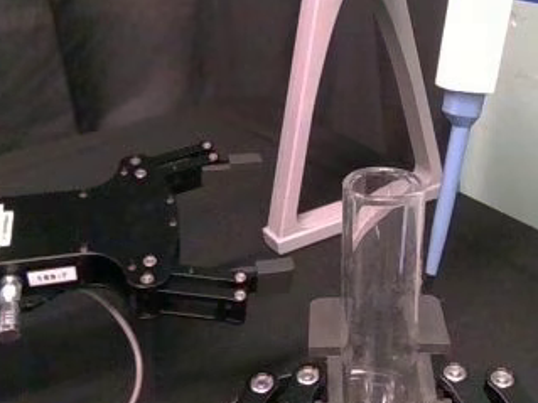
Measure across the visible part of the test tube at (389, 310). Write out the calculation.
Physical span ≈ 1.5 cm
Opposite edges: (344, 310), (417, 310)
Span in the image = 417 - 344 = 73 px
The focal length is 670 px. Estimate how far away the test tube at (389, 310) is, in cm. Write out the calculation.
Depth = focal length · physical span / span in the image = 670 · 1.5 / 73 = 13.8 cm
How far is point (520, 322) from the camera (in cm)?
41.7
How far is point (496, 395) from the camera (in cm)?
13.7
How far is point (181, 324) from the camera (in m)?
0.42
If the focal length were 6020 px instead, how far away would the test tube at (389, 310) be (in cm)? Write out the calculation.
Depth = focal length · physical span / span in the image = 6020 · 1.5 / 73 = 123.7 cm
